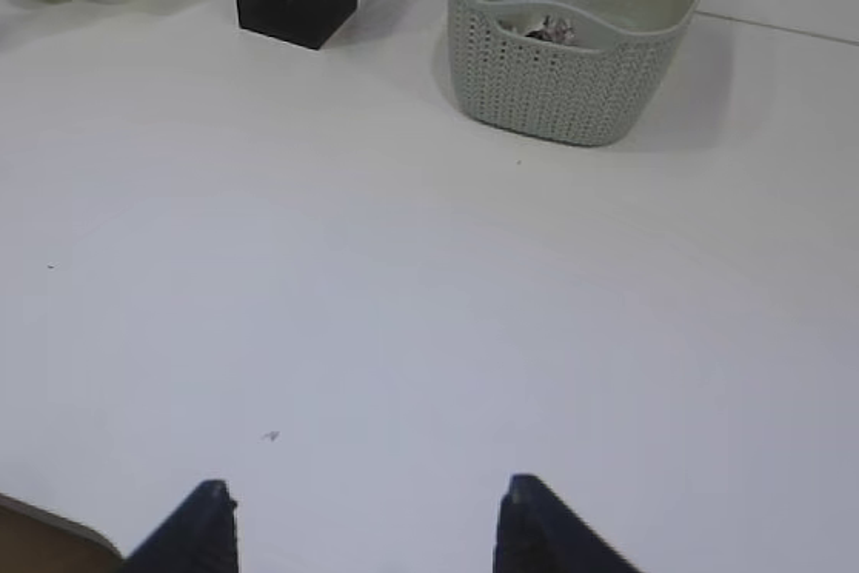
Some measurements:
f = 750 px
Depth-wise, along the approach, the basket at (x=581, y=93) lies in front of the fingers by 16 in.
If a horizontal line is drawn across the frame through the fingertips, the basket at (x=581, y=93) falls above it.
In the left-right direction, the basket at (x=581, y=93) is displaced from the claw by 6 in right.
